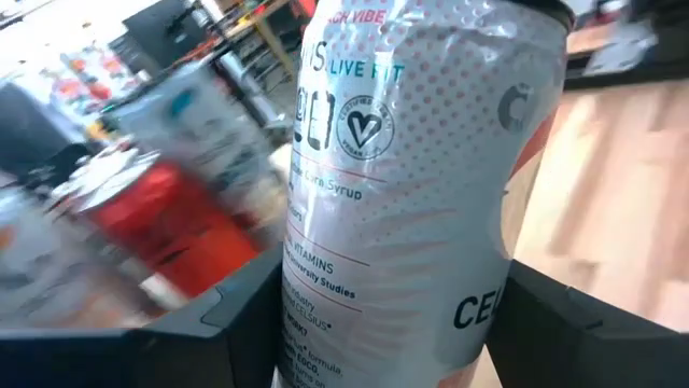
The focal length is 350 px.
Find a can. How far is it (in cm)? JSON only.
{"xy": [146, 203], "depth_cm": 20.5}
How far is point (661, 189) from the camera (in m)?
0.328
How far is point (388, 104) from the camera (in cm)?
6.1
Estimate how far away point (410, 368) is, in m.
0.074
